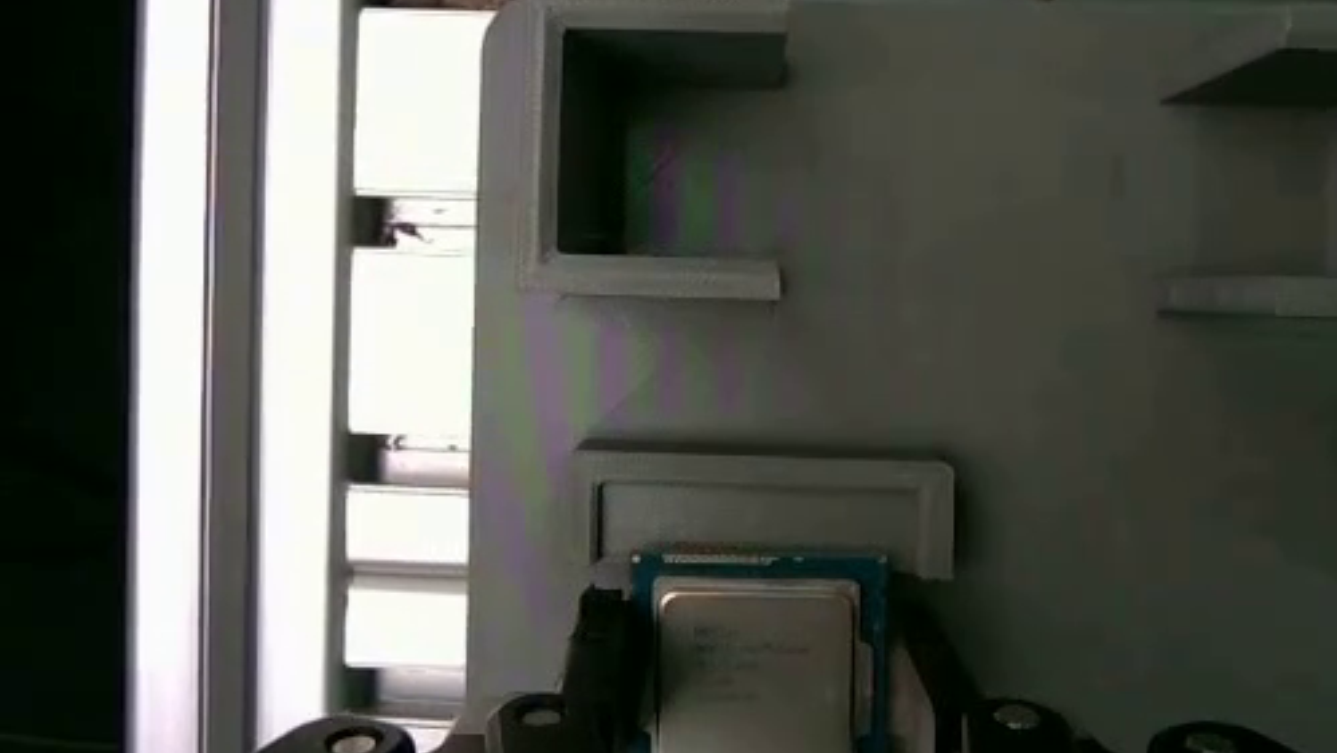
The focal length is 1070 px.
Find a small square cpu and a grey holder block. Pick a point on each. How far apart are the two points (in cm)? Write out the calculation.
Small square cpu: at (767, 644), depth: about 15.0 cm
Grey holder block: at (639, 499), depth: about 16.1 cm
Offset in the image plane: about 2.7 cm
Depth offset = 16.1 - 15.0 = 1.1 cm
Straight-line distance = sqrt(offset in the image plane^2 + depth offset^2) = sqrt(2.7^2 + 1.1^2) = 2.9 cm
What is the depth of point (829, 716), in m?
0.15
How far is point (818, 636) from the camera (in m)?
0.15
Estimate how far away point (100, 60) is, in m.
1.01
